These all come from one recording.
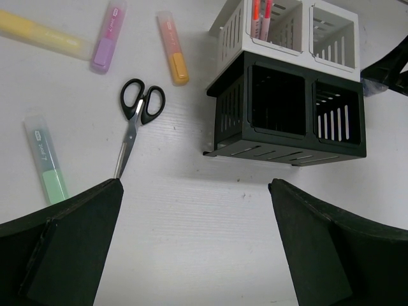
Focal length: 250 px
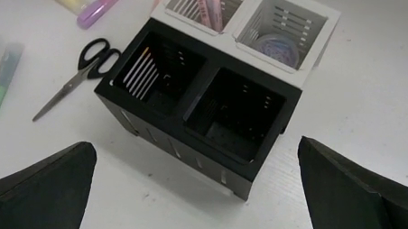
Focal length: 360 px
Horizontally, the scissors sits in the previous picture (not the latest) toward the left.
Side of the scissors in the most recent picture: left.
